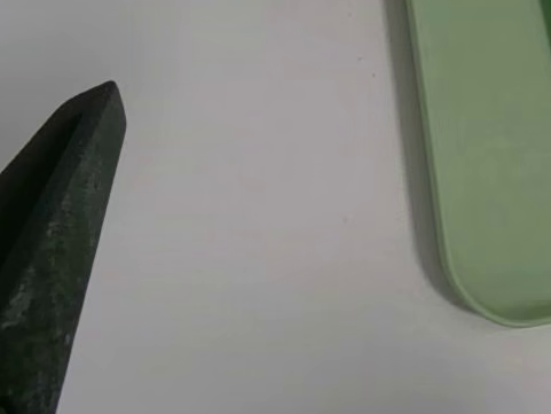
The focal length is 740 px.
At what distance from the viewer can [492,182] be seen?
1.032 feet

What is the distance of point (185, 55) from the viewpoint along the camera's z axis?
30.0cm

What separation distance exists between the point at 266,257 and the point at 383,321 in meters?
0.055

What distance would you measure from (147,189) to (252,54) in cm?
6.9

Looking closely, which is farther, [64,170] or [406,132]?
[406,132]

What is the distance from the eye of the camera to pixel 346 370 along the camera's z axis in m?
0.306

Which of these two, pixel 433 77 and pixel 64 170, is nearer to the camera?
pixel 64 170

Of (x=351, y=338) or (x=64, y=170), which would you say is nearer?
(x=64, y=170)

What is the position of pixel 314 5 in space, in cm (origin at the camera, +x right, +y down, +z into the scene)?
(1.7, -8.6, 30.7)

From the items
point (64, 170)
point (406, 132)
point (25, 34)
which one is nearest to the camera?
point (64, 170)

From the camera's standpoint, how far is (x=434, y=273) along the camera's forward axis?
1.025 feet

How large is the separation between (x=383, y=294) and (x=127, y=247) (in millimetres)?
105

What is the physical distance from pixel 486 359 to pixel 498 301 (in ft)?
0.082

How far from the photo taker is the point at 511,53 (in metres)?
0.317

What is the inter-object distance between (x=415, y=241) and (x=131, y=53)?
0.140 m

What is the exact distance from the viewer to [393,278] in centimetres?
31.0

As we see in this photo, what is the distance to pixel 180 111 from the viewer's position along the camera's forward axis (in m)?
0.299

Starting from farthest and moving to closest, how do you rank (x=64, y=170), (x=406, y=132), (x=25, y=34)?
1. (x=406, y=132)
2. (x=25, y=34)
3. (x=64, y=170)

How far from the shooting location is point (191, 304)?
298mm

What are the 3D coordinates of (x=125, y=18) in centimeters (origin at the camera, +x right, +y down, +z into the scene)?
(-6.0, -7.6, 29.7)

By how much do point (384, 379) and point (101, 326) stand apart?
114mm

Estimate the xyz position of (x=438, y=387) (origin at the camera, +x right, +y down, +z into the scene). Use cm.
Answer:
(6.8, 7.4, 31.1)

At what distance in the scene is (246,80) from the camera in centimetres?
30.3
